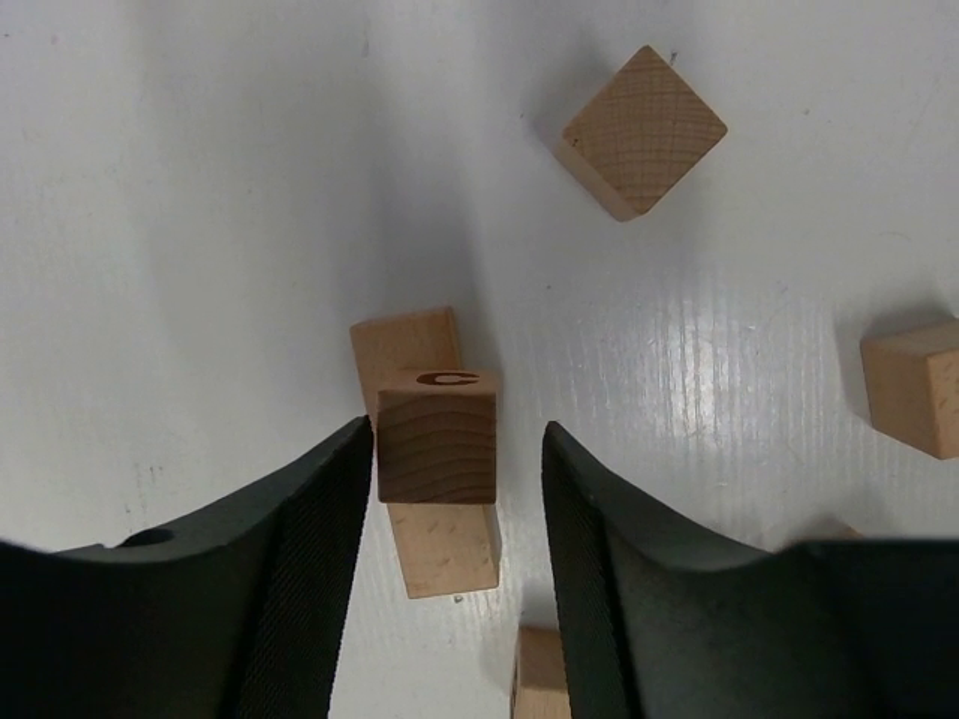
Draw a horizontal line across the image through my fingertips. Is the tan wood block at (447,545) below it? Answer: yes
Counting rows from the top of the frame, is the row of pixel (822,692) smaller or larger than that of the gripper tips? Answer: larger
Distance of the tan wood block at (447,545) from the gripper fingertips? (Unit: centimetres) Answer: 5.1
